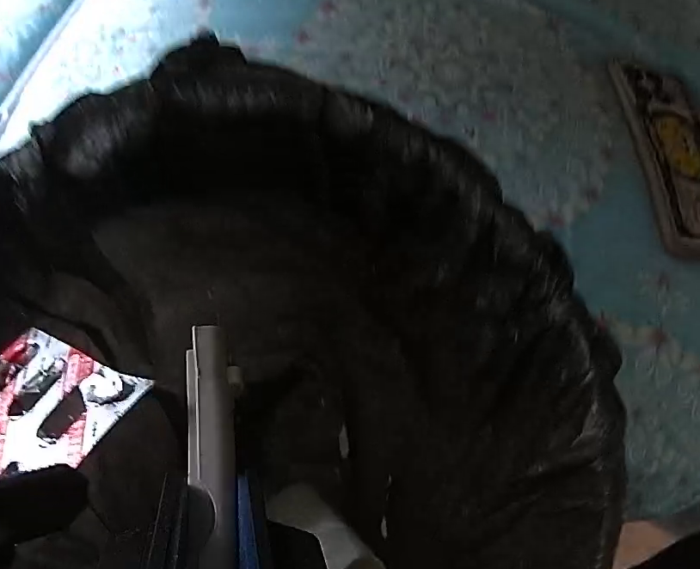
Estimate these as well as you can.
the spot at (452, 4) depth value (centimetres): 35.4
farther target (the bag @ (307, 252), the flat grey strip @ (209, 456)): bag
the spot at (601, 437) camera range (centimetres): 9.8
